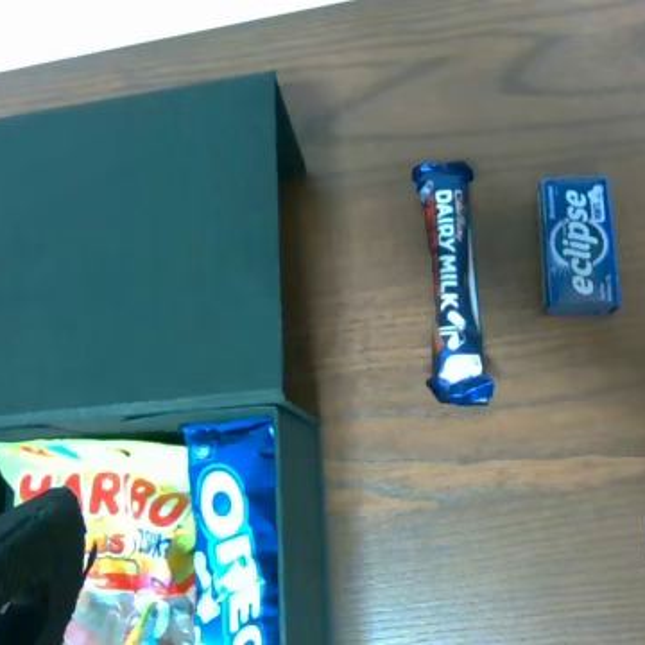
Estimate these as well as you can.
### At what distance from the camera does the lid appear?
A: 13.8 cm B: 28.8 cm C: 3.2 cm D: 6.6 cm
B: 28.8 cm

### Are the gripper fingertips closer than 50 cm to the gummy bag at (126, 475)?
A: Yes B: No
A: Yes

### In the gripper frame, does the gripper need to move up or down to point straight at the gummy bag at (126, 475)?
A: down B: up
A: down

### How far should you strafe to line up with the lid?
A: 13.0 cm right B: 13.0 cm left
B: 13.0 cm left

